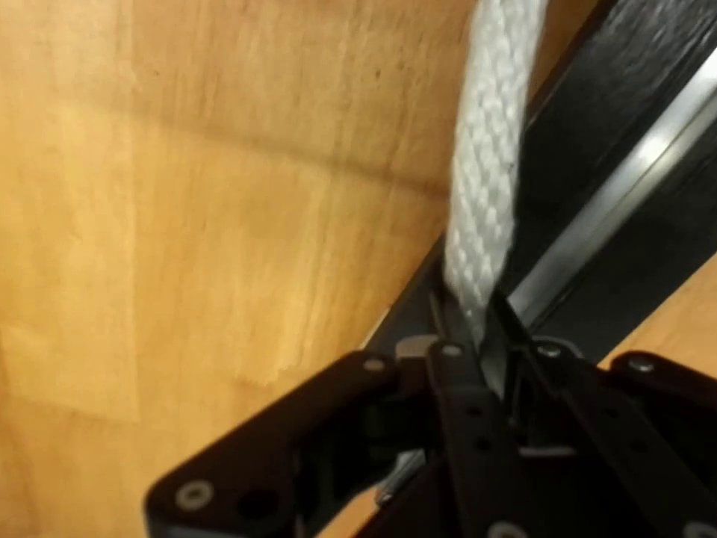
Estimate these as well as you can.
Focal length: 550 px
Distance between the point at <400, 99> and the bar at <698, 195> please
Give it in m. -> Estimated: 0.105 m.
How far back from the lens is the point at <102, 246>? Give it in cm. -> 26.2 cm.
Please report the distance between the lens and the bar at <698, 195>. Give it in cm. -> It's roughly 14.8 cm from the lens.
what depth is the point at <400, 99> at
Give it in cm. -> Roughly 20.4 cm from the viewpoint.
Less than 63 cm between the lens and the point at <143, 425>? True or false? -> true
